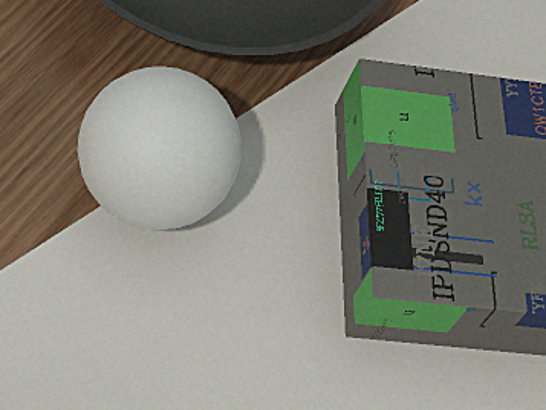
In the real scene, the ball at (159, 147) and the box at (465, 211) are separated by 97 millimetres, point to point.
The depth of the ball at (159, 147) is 410 millimetres.
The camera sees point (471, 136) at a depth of 458 millimetres.
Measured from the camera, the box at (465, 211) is 444 millimetres away.
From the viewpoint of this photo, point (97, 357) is 423 millimetres away.
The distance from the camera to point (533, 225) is 447 millimetres.
